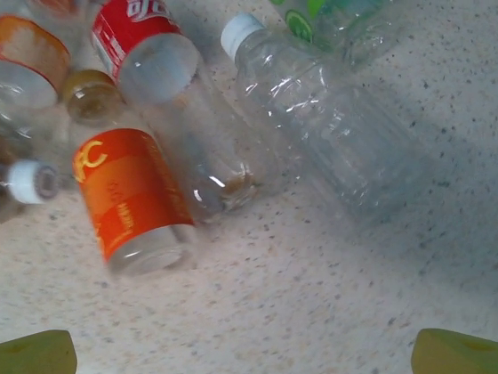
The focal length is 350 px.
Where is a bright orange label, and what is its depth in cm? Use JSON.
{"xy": [133, 198], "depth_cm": 19.3}
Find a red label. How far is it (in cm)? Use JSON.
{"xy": [125, 22], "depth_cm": 22.4}
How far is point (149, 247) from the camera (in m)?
0.191
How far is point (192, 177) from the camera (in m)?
0.210
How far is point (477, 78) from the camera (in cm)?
24.1
